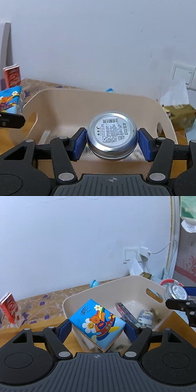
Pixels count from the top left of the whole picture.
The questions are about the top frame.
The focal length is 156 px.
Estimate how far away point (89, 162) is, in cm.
19.8
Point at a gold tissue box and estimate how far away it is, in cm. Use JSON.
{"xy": [180, 113], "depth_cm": 41.9}
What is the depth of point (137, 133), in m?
0.13
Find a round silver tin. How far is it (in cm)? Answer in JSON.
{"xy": [112, 134], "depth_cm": 12.6}
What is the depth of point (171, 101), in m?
0.46
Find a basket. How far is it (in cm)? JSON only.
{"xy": [93, 95], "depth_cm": 37.6}
